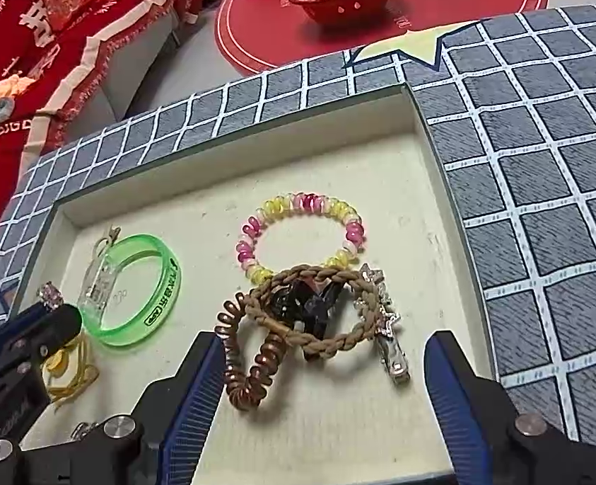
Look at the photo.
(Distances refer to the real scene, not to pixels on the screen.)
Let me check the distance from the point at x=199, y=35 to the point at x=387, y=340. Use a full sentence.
The estimated distance from the point at x=387, y=340 to the point at x=199, y=35 is 220.2 centimeters.
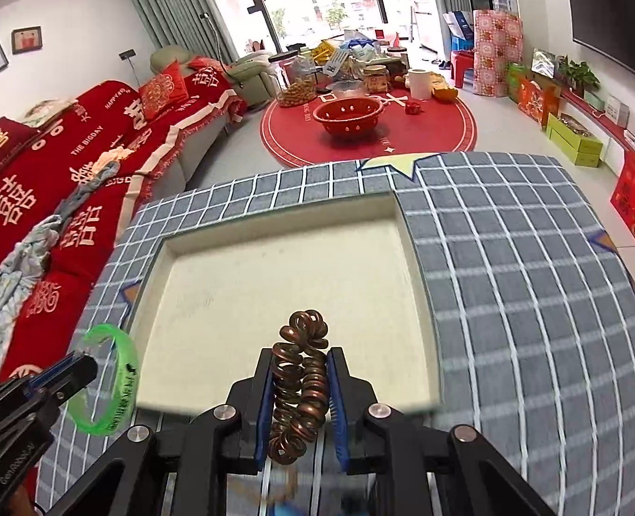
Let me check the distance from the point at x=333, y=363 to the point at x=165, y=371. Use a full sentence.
The estimated distance from the point at x=165, y=371 to the point at x=333, y=363 is 21.9 centimeters.
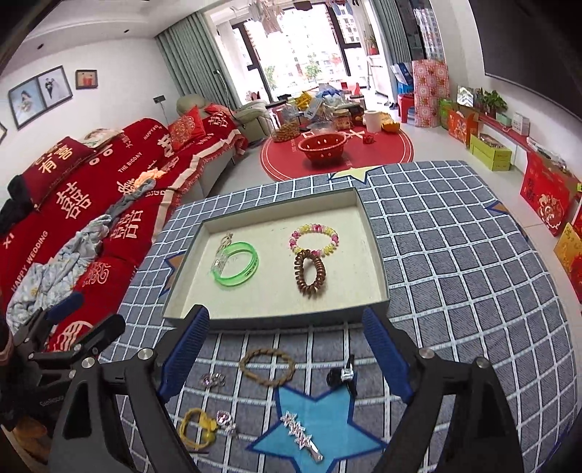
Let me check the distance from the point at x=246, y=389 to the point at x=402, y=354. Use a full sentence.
The estimated distance from the point at x=402, y=354 to the point at x=246, y=389 is 19.3 centimeters.
